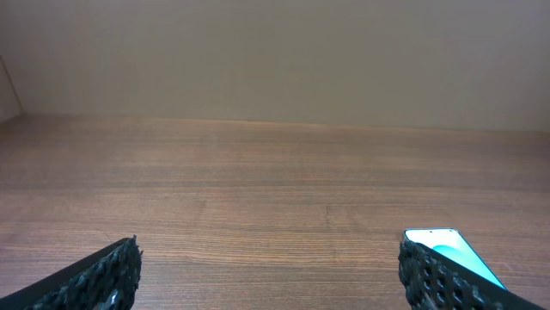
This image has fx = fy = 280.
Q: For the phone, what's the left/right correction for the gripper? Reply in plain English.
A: 0.198 metres to the right or so.
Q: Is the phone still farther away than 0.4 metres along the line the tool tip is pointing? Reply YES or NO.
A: NO
